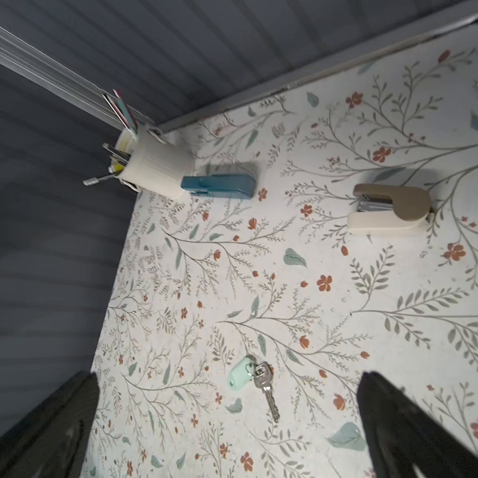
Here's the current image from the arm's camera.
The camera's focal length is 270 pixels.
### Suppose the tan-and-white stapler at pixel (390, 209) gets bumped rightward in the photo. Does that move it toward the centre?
no

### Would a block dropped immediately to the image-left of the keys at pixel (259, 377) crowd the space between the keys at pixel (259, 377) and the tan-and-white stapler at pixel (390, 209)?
no

